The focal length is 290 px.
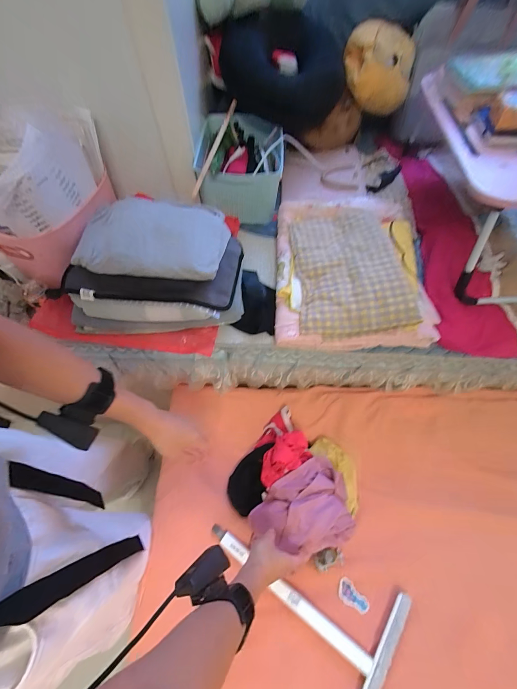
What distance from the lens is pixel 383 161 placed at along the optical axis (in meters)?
0.970

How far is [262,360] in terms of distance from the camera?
2.370ft

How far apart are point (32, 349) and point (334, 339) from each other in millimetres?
526

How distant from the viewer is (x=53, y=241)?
2.079ft

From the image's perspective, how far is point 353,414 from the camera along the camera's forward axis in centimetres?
77.1

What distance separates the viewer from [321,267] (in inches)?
27.54

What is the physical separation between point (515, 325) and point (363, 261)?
36.0 centimetres

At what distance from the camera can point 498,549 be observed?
0.611 meters

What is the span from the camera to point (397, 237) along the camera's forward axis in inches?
27.76

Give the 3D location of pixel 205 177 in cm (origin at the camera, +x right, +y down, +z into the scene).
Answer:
(-14.6, -45.3, 79.3)

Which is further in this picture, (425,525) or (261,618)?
(425,525)

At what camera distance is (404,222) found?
764mm

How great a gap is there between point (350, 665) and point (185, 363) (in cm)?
66.2

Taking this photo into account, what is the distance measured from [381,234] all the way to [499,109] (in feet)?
0.987

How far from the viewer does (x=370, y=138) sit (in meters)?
0.988

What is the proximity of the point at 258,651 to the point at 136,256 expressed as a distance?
0.796 meters

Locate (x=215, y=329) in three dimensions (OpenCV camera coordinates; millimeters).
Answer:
(-103, -36, 686)

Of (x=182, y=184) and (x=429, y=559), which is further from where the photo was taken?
(x=182, y=184)

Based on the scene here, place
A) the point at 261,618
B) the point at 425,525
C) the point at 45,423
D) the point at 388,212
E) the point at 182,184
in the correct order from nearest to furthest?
the point at 45,423 → the point at 261,618 → the point at 425,525 → the point at 388,212 → the point at 182,184

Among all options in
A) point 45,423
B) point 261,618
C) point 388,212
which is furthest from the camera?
point 388,212

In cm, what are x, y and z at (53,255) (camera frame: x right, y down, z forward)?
(-46.1, -19.9, 64.1)

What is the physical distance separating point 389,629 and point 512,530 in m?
0.332

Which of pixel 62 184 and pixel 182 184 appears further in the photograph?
pixel 182 184
